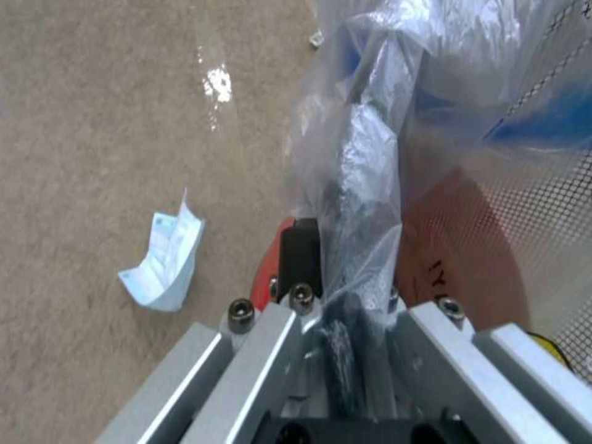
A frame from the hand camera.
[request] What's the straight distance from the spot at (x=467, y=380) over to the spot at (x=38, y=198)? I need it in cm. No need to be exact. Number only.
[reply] 50
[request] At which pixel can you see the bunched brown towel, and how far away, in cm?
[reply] not in view
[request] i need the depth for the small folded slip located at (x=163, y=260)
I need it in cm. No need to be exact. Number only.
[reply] 38
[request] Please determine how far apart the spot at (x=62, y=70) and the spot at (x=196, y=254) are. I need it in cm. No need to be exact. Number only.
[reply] 29
